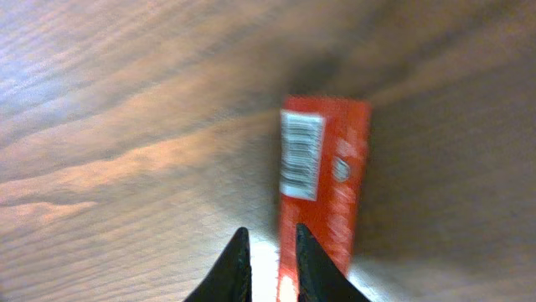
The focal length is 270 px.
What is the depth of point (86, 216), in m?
0.147
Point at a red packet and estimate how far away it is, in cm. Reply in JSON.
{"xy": [324, 122], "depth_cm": 10.0}
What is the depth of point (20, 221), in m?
0.160
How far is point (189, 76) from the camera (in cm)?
13.0
